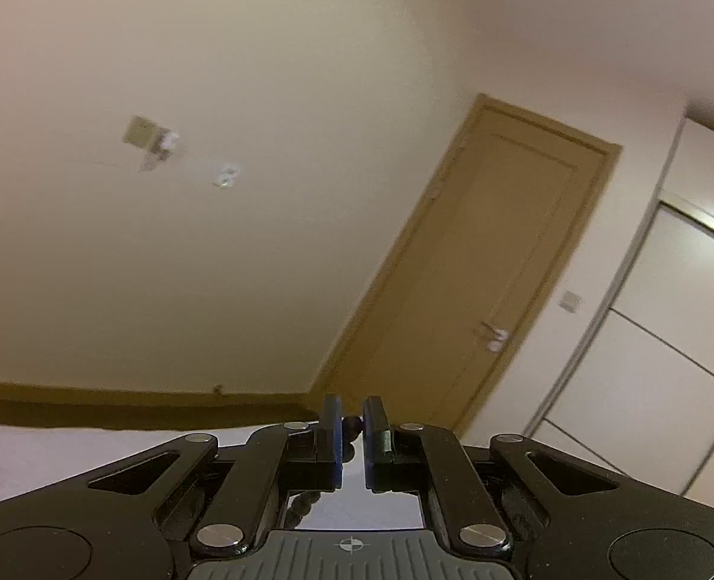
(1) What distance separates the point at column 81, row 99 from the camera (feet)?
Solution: approx. 3.4 feet
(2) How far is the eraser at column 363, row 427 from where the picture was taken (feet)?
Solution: I can't tell, because I don't see any eraser.
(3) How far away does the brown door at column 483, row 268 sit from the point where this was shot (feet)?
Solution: approx. 7.6 feet
